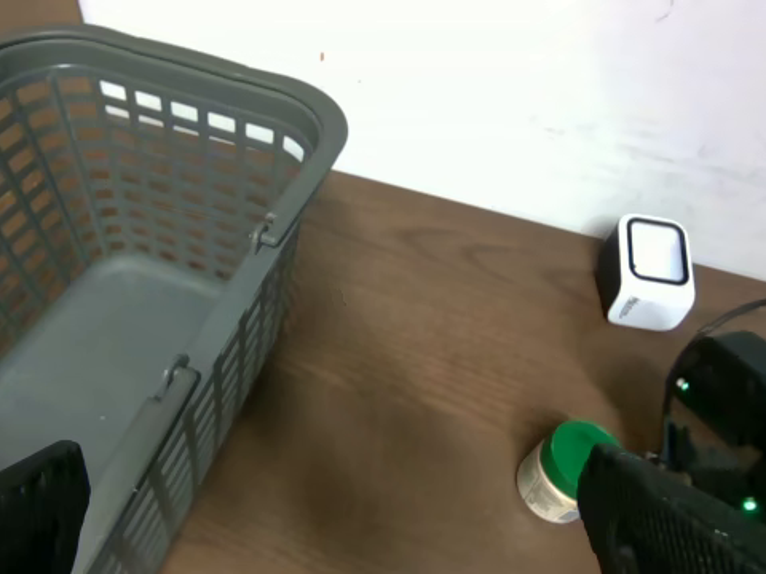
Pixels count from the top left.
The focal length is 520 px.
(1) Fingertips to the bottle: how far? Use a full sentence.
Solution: The bottle lies roughly 0.414 meters from the fingertips.
